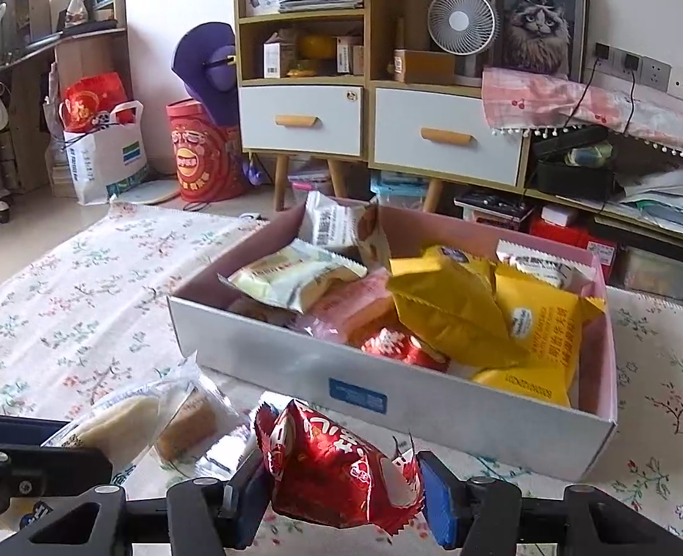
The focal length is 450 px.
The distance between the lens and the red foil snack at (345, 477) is 117 millimeters.
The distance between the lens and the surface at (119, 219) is 517 millimeters.
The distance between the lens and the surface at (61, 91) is 1482 millimeters.
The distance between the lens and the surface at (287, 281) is 269 millimeters.
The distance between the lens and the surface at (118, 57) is 1644 millimeters.
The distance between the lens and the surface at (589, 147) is 881 millimeters.
